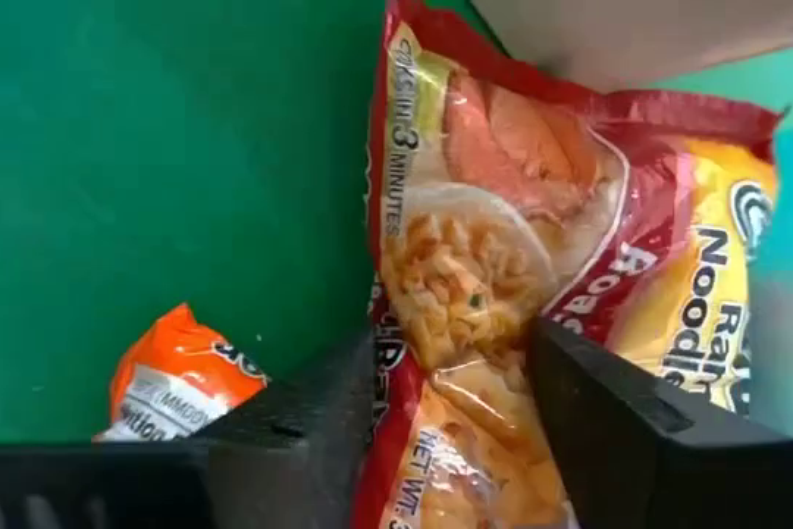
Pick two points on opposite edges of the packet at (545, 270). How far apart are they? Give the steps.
Real size ~ 8.3 cm
Edges: (375, 263), (745, 279)
Size in the image = sqrt((745 - 375)**2 + (279 - 263)**2) = 370 px
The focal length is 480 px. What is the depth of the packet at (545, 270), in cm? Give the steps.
Distance from the camera = focal length * real size / size in the image = 480 * 8.3 / 370 = 10.8 cm
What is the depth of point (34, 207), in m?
0.11
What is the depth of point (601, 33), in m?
0.10
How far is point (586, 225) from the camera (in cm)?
9.8
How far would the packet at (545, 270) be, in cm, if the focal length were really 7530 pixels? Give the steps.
Distance from the camera = focal length * real size / size in the image = 7530 * 8.3 / 370 = 168.9 cm
